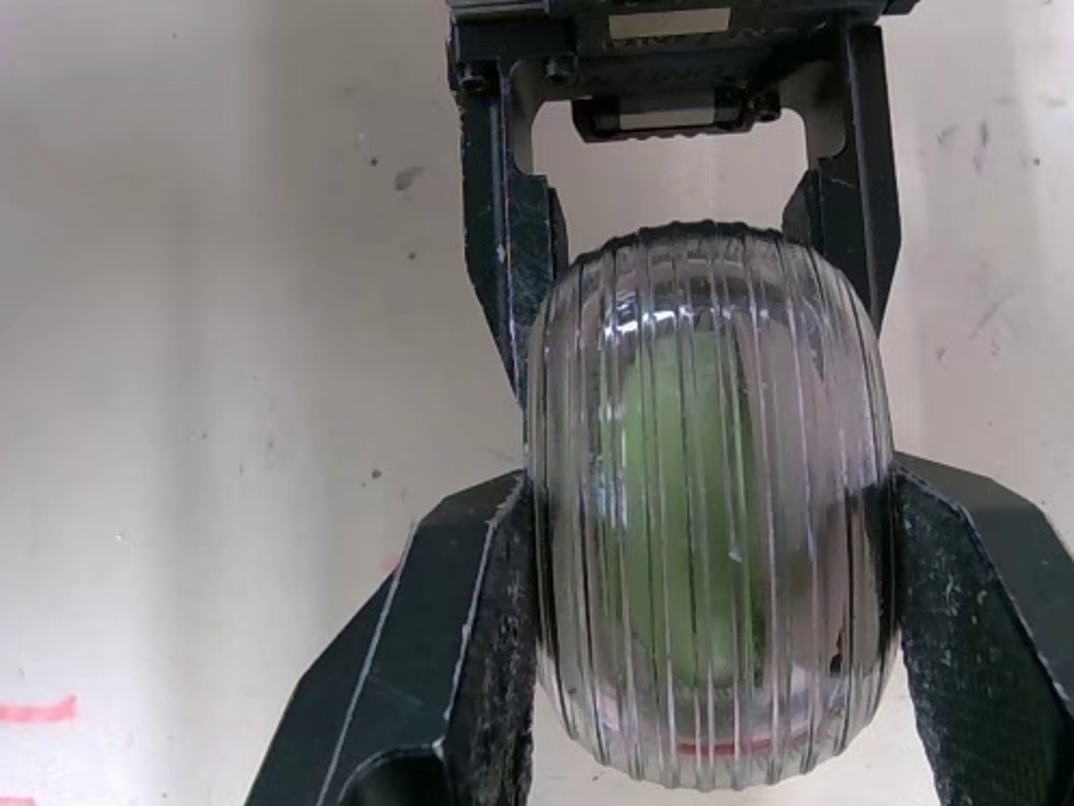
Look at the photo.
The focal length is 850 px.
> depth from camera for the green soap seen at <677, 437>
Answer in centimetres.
8.6
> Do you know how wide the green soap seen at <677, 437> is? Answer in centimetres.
1.4
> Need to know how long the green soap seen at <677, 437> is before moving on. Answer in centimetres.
3.7
